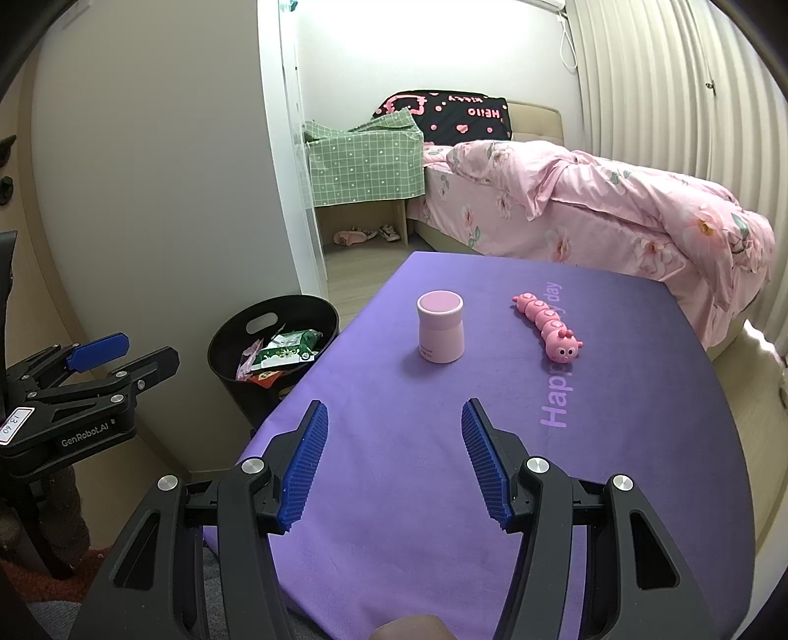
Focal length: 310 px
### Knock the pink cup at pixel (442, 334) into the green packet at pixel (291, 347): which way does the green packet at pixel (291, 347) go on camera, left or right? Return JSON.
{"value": "left"}

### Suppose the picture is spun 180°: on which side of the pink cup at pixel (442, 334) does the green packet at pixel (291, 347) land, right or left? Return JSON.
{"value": "right"}

